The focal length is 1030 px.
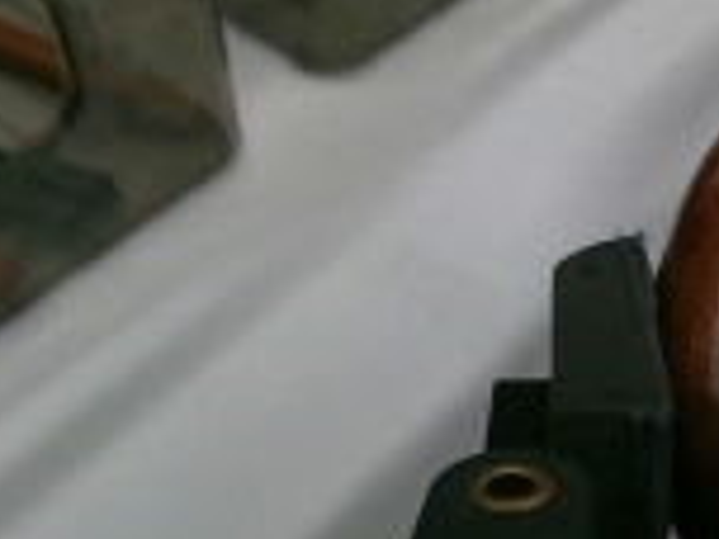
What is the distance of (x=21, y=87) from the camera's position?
231mm

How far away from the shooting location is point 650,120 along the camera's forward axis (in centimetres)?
22.6

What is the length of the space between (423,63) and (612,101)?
45 mm

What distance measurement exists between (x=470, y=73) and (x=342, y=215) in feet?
0.171

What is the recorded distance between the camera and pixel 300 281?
0.661 feet

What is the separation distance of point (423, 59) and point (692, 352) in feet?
0.537

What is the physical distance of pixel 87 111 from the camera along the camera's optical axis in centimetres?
18.4

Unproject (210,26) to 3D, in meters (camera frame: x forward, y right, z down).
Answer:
(0.196, -0.026, -0.044)

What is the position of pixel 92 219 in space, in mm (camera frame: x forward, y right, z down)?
(199, -46, -9)

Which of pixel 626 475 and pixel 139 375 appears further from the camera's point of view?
pixel 139 375

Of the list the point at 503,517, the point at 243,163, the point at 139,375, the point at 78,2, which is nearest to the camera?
the point at 503,517

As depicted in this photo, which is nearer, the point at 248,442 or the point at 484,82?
the point at 248,442

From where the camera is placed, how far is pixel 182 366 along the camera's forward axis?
0.190m

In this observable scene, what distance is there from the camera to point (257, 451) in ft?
0.586

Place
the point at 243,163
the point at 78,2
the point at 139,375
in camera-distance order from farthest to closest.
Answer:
the point at 243,163 → the point at 139,375 → the point at 78,2

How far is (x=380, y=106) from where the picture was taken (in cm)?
23.2

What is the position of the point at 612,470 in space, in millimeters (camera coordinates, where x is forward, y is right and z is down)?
(76, 19, 15)

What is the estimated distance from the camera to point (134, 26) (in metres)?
0.181

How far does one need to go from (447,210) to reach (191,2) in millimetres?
62

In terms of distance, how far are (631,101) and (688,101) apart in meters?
0.014

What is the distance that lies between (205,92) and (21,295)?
0.160ft

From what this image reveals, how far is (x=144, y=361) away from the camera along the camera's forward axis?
19.2 cm

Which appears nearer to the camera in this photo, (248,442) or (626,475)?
(626,475)
